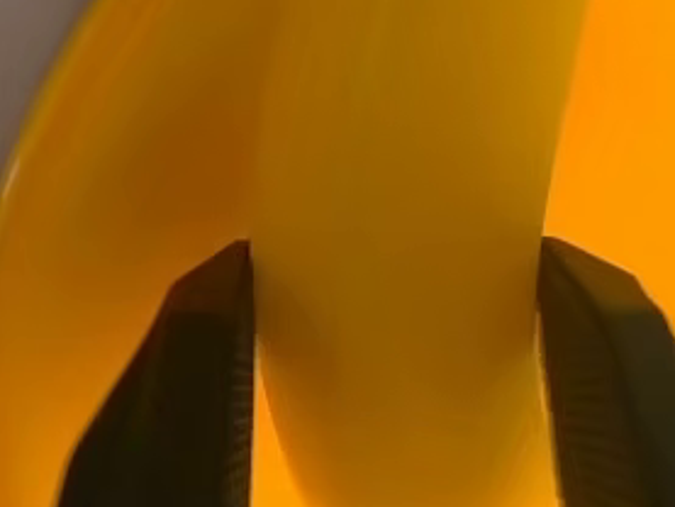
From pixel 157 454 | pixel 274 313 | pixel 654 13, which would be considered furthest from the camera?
pixel 654 13

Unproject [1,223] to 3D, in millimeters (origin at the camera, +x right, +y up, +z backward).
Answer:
(-44, 4, -125)

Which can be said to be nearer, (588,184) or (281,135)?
(281,135)

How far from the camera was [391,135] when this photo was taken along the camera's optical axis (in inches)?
4.19

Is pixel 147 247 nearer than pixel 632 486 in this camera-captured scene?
No

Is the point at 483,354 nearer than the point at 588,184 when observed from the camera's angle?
Yes

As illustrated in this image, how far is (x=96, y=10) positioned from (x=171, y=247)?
3.7 centimetres

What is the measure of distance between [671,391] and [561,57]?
3.9 cm

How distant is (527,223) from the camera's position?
115 millimetres

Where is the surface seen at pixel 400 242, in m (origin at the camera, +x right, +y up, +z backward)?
(0.007, 0.001, -0.111)

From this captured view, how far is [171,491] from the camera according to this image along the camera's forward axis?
0.084 meters

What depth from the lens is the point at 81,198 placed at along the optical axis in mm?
130

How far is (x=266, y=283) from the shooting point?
11.6cm

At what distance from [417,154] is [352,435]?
38 mm

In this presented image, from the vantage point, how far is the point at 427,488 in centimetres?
12.5

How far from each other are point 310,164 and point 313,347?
2.3cm

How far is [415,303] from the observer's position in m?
0.114

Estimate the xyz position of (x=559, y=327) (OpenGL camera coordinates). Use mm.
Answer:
(26, -9, -115)

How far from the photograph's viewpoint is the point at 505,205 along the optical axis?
112 millimetres

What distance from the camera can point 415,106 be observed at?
10.6cm

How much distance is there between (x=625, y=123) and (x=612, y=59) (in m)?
0.015

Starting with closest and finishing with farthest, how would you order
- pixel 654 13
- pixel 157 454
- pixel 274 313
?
pixel 157 454 → pixel 274 313 → pixel 654 13

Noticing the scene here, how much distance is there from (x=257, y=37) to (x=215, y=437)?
0.068 m
